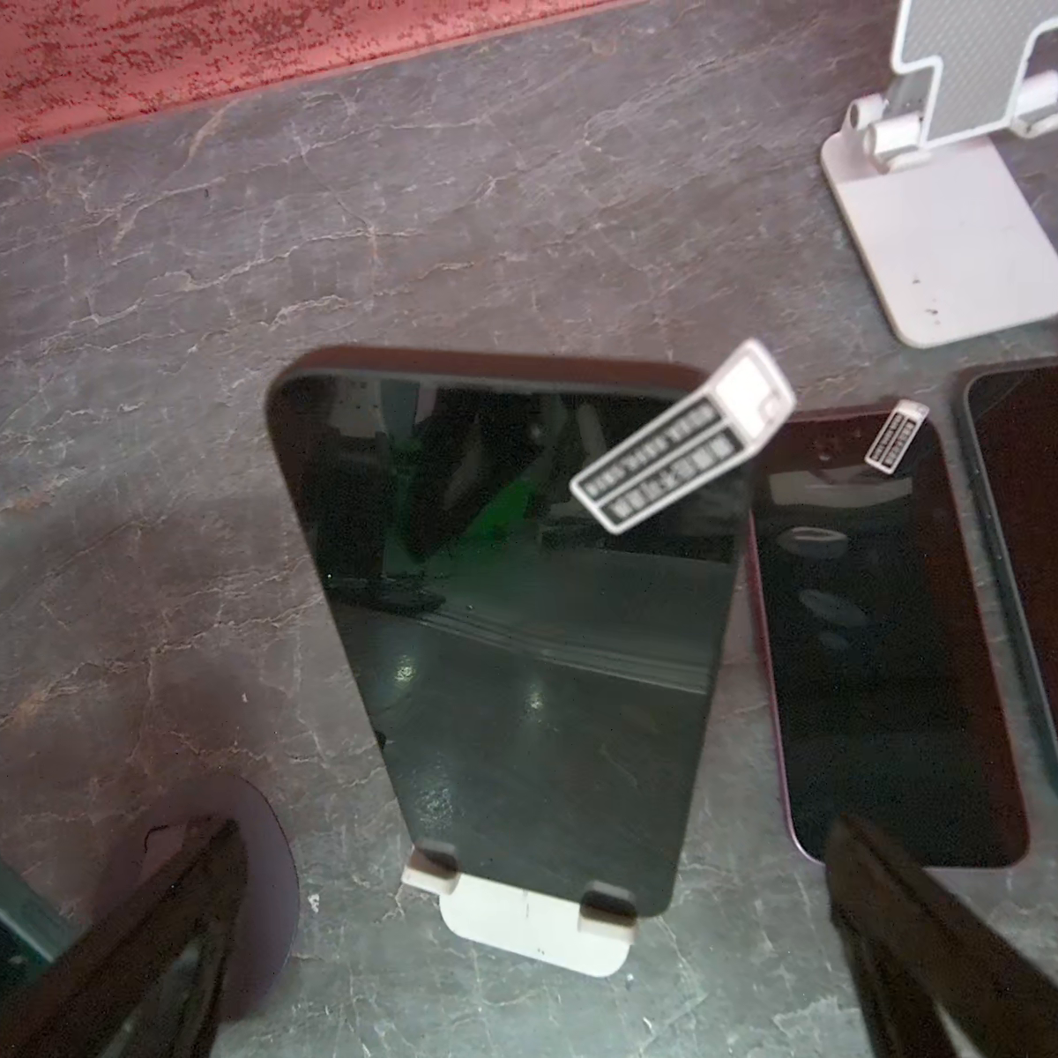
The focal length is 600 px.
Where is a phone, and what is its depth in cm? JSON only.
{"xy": [875, 648], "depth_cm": 20.7}
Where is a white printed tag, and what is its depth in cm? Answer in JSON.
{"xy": [722, 424], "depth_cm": 7.1}
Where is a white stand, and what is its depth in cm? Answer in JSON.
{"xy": [528, 923], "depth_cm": 20.0}
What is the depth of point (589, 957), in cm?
19.4
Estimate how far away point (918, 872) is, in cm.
7.7
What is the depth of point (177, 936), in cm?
8.0
